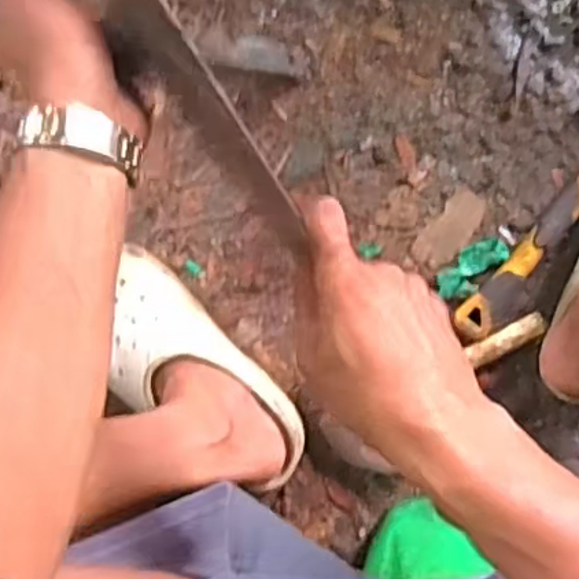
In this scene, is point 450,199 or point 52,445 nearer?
point 52,445

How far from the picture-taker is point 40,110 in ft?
1.280

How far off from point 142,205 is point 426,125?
0.930ft

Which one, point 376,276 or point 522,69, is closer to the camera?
point 376,276

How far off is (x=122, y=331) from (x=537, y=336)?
370 mm

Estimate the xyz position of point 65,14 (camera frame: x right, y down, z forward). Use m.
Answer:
(-0.107, -0.135, 0.390)

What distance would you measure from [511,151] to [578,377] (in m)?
0.229

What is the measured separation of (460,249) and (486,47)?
0.637 feet

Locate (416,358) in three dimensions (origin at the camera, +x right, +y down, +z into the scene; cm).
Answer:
(6.4, 3.4, 38.8)

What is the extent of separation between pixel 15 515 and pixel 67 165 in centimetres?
15.3

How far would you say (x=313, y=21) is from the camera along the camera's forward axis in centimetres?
73.4

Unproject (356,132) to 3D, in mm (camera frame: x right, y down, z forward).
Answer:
(64, -151, 733)

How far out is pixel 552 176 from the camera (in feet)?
2.280

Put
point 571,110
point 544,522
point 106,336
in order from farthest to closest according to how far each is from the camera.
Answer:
1. point 571,110
2. point 106,336
3. point 544,522

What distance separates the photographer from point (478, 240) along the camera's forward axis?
2.337 ft

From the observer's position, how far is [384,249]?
73.3 centimetres

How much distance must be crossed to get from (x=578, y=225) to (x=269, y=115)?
31.3 cm

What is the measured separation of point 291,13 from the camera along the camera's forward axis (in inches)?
29.00

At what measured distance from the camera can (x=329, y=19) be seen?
2.398ft

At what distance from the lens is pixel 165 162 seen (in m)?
0.765

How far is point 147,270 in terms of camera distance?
2.401ft

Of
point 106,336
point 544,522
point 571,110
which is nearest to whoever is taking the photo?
point 544,522

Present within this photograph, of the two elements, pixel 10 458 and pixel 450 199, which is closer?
pixel 10 458
